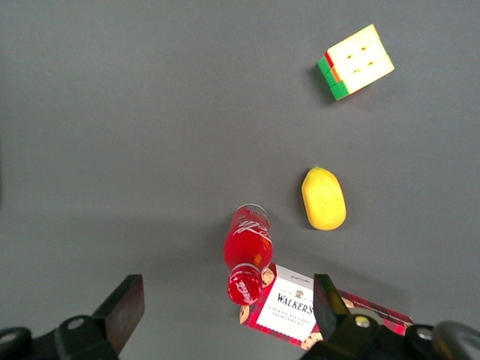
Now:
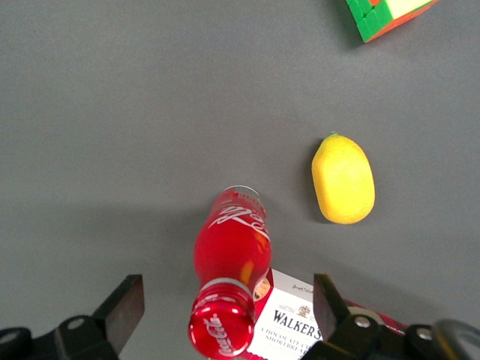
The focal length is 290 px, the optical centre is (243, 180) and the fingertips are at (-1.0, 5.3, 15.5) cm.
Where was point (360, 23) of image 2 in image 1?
[332, 88]
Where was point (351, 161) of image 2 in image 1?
[327, 187]
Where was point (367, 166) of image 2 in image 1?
[339, 190]
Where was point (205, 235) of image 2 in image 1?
[229, 241]
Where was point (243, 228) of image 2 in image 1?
[254, 235]
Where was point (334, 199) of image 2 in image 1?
[316, 213]
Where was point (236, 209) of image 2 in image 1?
[249, 223]
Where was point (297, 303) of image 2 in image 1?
[294, 288]
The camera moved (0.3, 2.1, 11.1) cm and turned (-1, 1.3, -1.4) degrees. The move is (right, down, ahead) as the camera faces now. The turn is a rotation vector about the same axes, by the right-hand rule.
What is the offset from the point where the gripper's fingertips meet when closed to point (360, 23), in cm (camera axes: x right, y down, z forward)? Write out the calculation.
Match in image 1: (332, 88)
Lens distortion: small
Without the rotation = (332, 88) rotated by (1, -1.3, 1.4) degrees = (328, 85)
Shift in y = 85 - 23 = 62 px
Pixels from centre = 85 - 180 = -95 px
Depth = (focal length * move down - pixels from centre * move ahead) / shift = (290 * 2.1 - (-95) * 11.1) / 62 = (609 - (-1054.5)) / 62 = 1663.5 / 62 = 26.8 cm
Right of the camera ~ 10.9 cm
Down from the camera ~ -14.7 cm
Offset = (right, down, depth) - fingertips = (10.9, -14.7, 26.8) - (-1.0, 5.3, 15.5) = (11.9, -20.0, 11.3) cm
If I closed now, would that point be between the fingertips? no
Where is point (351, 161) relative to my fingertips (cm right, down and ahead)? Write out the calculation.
Match in image 1: (327, 187)
Lens distortion: small
Without the rotation = (327, 187) rotated by (1, -1.3, 1.4) degrees = (320, 184)
Shift in x = 320 - 351 = -31 px
Pixels from centre = 320 - 243 = 77 px
Depth = (focal length * move right - pixels from centre * move ahead) / shift = (290 * 0.3 - 77 * 11.1) / (-31) = (87 - 854.7) / (-31) = -767.7 / (-31) = 24.8 cm
Right of the camera = (x - centre x) * depth / focal length = (351 - 243) * 24.8 / 290 = 9.2 cm
Down from the camera = (y - centre y) * depth / focal length = (161 - 180) * 24.8 / 290 = -1.6 cm
Offset = (right, down, depth) - fingertips = (9.2, -1.6, 24.8) - (-1.0, 5.3, 15.5) = (10.2, -6.9, 9.3) cm
If I closed now, would that point be between the fingertips? no
